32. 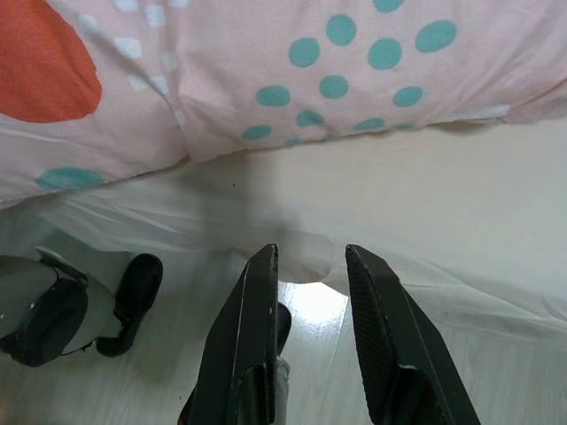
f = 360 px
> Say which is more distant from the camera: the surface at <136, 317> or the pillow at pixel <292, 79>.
The surface at <136, 317>
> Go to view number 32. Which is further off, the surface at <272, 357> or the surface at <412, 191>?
The surface at <412, 191>
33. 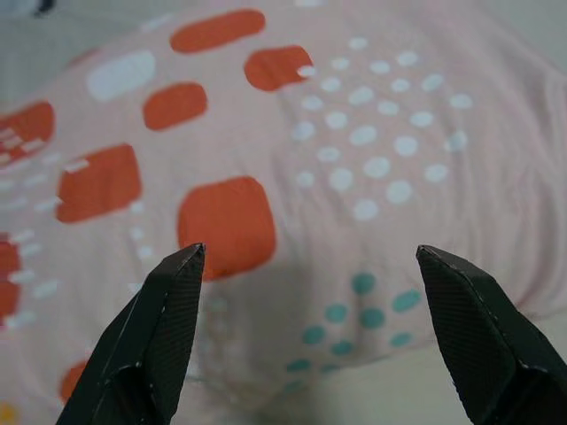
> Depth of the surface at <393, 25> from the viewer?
24.6 cm
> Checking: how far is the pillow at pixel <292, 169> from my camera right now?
20.8 cm
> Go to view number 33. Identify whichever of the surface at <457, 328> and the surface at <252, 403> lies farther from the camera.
The surface at <252, 403>
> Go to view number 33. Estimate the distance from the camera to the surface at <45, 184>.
22.6 cm
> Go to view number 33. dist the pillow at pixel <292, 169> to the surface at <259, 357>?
11.0 cm
